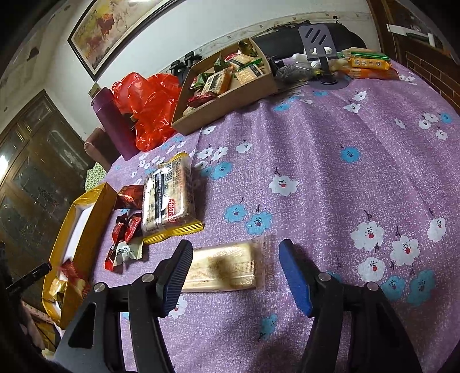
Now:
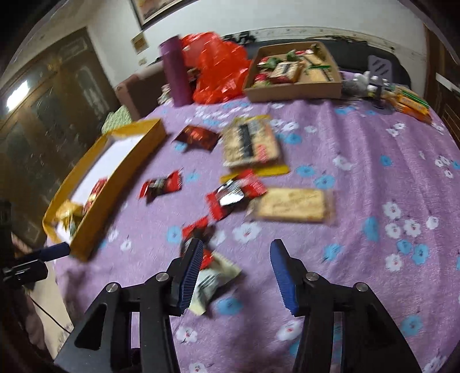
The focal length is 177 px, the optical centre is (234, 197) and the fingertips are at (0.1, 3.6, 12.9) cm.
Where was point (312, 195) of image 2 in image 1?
[236, 253]
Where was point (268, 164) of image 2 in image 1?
[178, 223]
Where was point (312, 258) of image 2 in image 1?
[246, 335]
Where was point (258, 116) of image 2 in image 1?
[174, 158]
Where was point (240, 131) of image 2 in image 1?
[155, 184]
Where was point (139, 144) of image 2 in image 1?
[91, 215]
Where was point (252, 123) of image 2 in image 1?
[168, 169]
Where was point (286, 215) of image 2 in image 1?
[207, 287]
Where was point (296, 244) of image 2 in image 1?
[225, 319]
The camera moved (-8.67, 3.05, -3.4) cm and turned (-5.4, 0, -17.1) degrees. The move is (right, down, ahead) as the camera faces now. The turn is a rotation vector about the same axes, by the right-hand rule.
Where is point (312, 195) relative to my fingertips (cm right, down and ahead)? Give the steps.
In image 1: (236, 253)
Lens distortion: small
Corrected for the turn = (236, 253) rotated by (5.4, 0, 17.1) degrees = (222, 234)
Disparity in x = 222 − 312 = -90 px
Pixels from centre = 222 − 234 = -12 px
Depth = (focal length × move right − pixels from centre × move ahead) / disparity = (177 × (-8.67) − (-12) × (-3.4)) / (-90) = (-1534.59 − 40.8) / (-90) = -1575.39 / (-90) = 17.5 cm
Right of the camera ≈ 8.1 cm
Down from the camera ≈ -0.2 cm
Offset = (right, down, depth) − fingertips = (8.1, -0.2, 17.5) − (0.1, 3.6, 12.9) = (8.0, -3.8, 4.6) cm
Between the fingers? no
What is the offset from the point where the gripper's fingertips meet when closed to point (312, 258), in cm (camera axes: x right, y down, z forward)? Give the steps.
In image 1: (246, 335)
Lens distortion: too large to triangulate
Estimated depth ≈ 13.6 cm
Right of the camera ≈ 6.7 cm
Down from the camera ≈ 5.3 cm
Offset = (right, down, depth) − fingertips = (6.7, 5.3, 13.6) − (0.1, 3.6, 12.9) = (6.6, 1.7, 0.7) cm
Between the fingers? no
